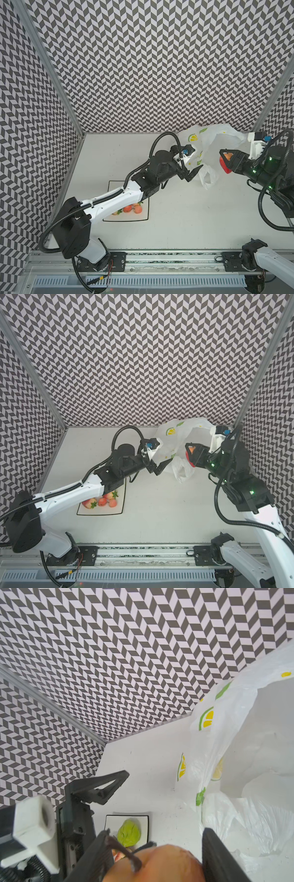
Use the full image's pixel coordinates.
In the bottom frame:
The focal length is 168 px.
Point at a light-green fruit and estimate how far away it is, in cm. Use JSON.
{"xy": [128, 833], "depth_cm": 50.6}
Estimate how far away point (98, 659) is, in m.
0.544
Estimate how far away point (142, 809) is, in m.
0.547
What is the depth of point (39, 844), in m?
0.147
